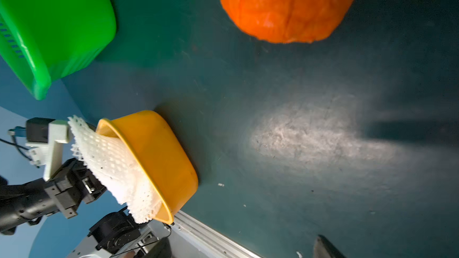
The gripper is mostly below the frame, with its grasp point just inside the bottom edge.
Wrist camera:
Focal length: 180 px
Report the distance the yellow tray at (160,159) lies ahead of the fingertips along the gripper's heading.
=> 13.9 cm
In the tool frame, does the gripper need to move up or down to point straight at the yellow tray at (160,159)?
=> down
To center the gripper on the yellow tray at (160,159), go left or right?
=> left
